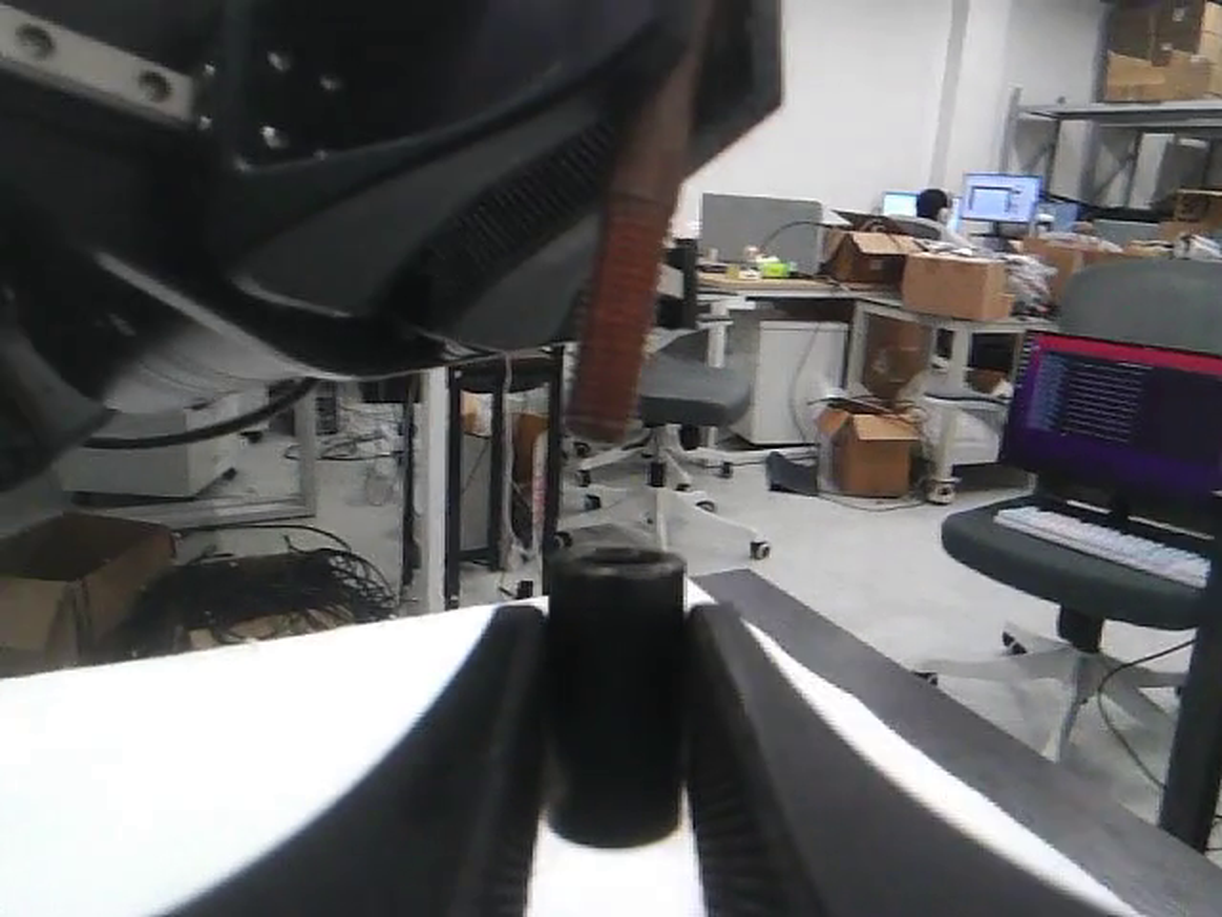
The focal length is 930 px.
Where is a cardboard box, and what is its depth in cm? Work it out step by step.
Position in the image: (863, 447)
Edge pixels: (822, 449), (909, 460)
Size in pixels = sqrt((909 - 822)^2 + (460 - 449)^2) = 88 px
Physical size: about 33.2 cm
Distance = focal length * physical size / size in pixels = 930 * 33.2 / 88 = 350.9 cm
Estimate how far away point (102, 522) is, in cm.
215.8
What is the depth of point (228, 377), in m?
0.182
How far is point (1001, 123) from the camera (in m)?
5.517
